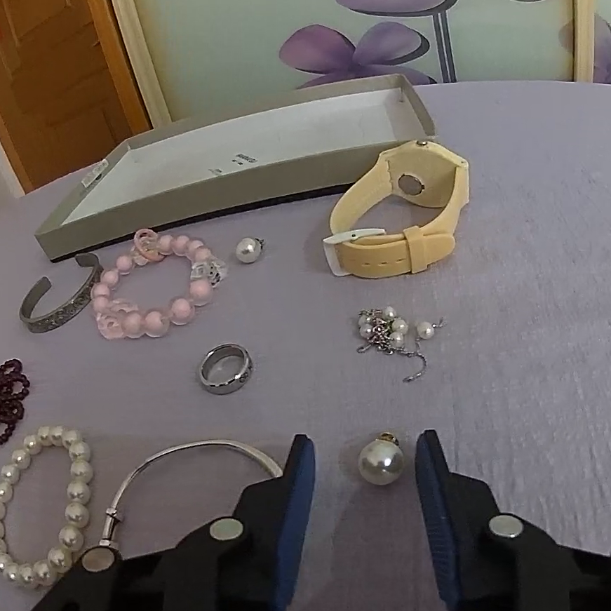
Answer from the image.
[INFO] the silver pearl pendant at pixel <380, 459> width estimate (meters): 0.014
[INFO] distance from camera to the yellow watch (meters): 0.209
